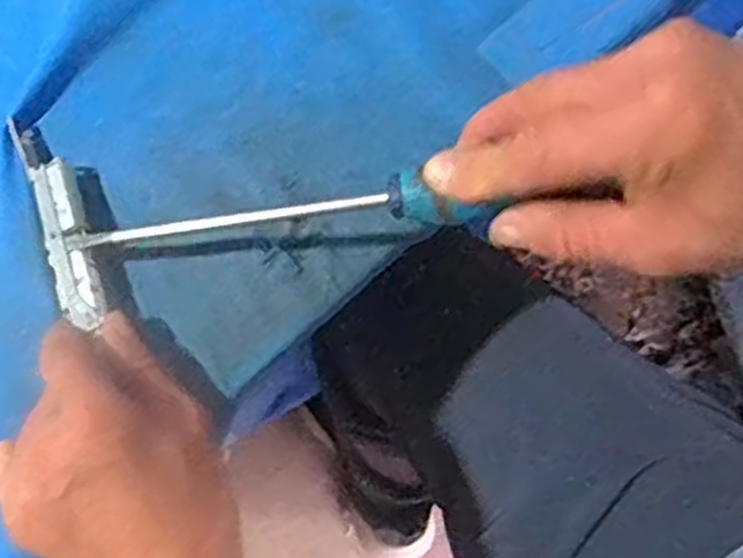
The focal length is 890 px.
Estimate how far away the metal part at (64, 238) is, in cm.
39.7
